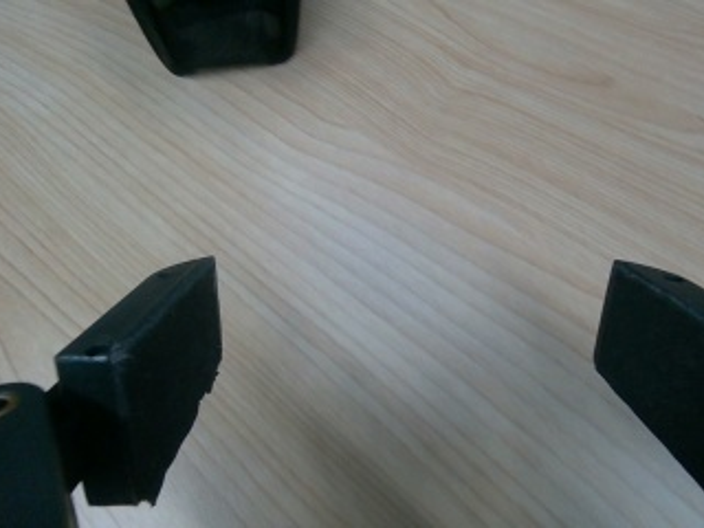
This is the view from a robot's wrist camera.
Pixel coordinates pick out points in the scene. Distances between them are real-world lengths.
measured distance point (346, 368) to point (100, 64) - 7.3 inches
distance camera to point (447, 394) - 5.2 inches
estimated 3D distance, point (568, 416) to point (447, 394) - 1.3 inches
camera range to point (201, 416) - 5.2 inches
point (568, 416) distance from lens - 5.1 inches
nearest to cam (point (471, 258)|point (504, 25)) - Point (471, 258)
range delta point (100, 64) minus point (346, 368) - 3.2 inches
distance between point (471, 258) and point (201, 416) - 3.7 inches
